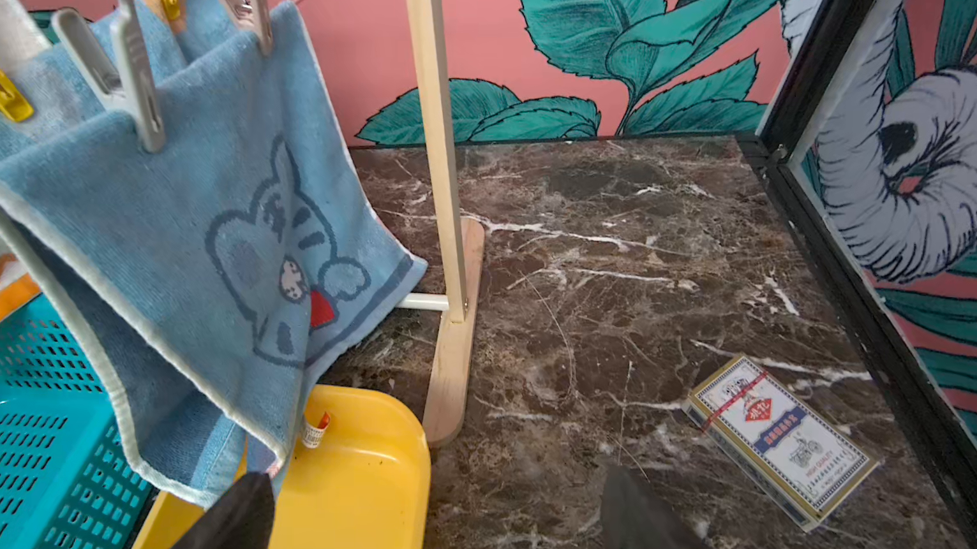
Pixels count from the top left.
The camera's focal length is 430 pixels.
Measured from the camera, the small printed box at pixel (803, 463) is 26.5cm away.
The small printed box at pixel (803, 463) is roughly 5.9cm across.
